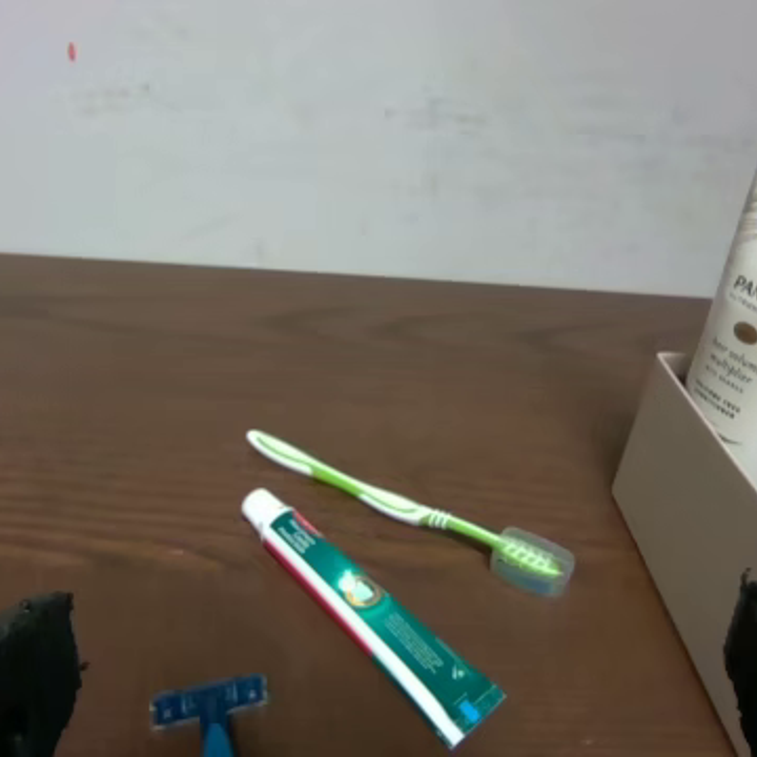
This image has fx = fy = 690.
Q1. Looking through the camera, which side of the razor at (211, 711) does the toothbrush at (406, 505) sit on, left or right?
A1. right

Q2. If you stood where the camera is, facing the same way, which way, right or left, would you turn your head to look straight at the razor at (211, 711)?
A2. left

